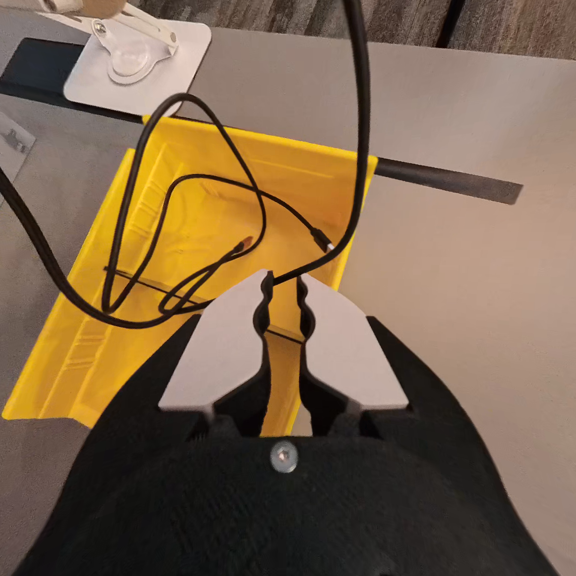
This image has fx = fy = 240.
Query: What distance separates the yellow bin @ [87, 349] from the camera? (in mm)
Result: Its depth is about 230 millimetres.
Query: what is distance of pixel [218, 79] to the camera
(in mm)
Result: It's 345 millimetres away.
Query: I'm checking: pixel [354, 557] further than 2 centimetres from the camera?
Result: Yes
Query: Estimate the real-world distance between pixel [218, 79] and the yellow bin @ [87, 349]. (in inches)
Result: approx 15.2 inches
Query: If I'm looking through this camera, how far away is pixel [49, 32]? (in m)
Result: 0.433 metres.
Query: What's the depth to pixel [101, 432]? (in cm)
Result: 5.8 centimetres from the camera.
